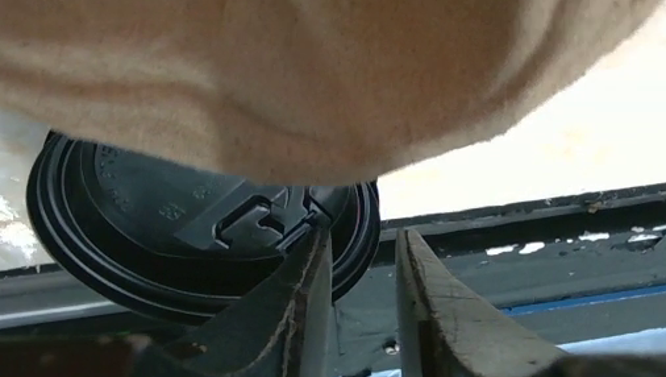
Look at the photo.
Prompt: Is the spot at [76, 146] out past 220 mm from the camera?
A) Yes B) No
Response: B)

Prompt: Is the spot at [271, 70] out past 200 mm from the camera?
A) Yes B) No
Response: B)

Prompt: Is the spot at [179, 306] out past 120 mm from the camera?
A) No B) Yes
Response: B)

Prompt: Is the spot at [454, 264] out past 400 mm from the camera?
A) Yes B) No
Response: B)

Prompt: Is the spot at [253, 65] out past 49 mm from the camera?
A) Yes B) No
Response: A)

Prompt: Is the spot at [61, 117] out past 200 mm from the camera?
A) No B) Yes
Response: A)

